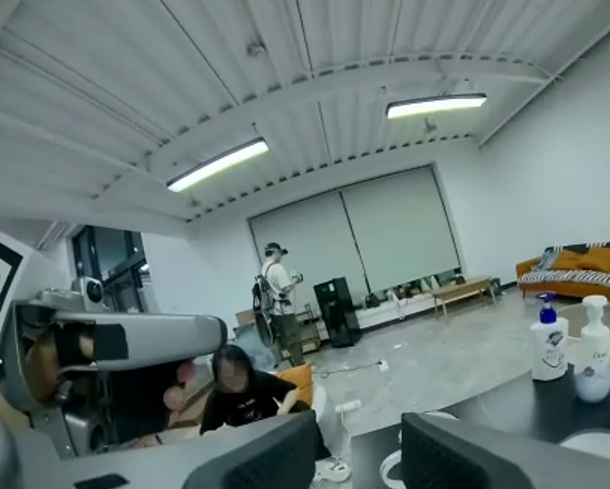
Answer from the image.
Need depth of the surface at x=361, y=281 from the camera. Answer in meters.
3.94 meters

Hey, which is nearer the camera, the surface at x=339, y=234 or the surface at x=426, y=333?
The surface at x=426, y=333

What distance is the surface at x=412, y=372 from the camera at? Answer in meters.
1.76 meters

